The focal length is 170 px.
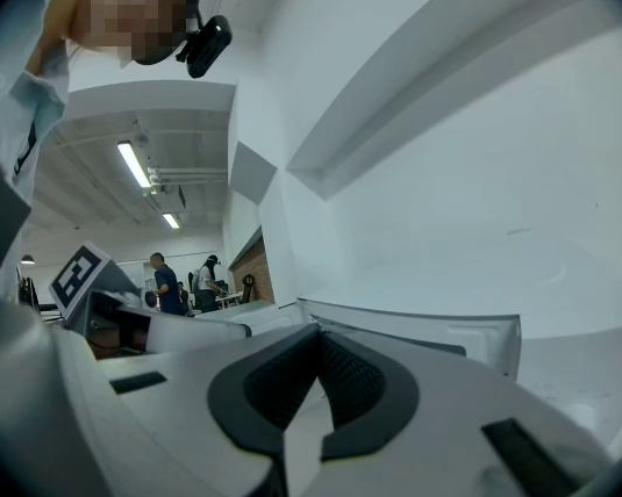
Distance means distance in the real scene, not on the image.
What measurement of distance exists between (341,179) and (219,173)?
8.444ft

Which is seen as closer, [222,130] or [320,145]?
[320,145]

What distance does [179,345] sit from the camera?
88mm

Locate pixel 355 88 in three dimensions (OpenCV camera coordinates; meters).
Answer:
(0.104, -0.387, 0.323)

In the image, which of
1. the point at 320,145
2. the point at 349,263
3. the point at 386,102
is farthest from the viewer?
the point at 349,263

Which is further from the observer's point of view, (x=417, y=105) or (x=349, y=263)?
(x=349, y=263)

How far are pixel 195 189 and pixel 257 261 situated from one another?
2.334 metres

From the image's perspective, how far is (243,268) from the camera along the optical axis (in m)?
2.834

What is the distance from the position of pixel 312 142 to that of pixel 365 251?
0.401 m

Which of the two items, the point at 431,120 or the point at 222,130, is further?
the point at 222,130

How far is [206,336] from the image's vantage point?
0.097 m

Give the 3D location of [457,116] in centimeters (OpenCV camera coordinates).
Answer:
(31.4, -28.2, 24.8)

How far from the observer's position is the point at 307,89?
444 mm

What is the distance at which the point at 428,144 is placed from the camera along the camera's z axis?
0.324 meters

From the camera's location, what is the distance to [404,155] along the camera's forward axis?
38.4 centimetres

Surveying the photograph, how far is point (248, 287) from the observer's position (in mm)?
2295

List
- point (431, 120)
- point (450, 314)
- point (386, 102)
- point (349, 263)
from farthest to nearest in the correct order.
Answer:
point (349, 263), point (386, 102), point (431, 120), point (450, 314)

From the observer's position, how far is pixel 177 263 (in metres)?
4.073

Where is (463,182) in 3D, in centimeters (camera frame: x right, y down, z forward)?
(31.9, -13.5, 28.0)

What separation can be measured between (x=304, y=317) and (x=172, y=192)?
3623 millimetres

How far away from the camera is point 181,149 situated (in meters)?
1.988

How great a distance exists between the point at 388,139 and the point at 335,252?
0.431 metres

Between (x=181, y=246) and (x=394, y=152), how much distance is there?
528.8 cm
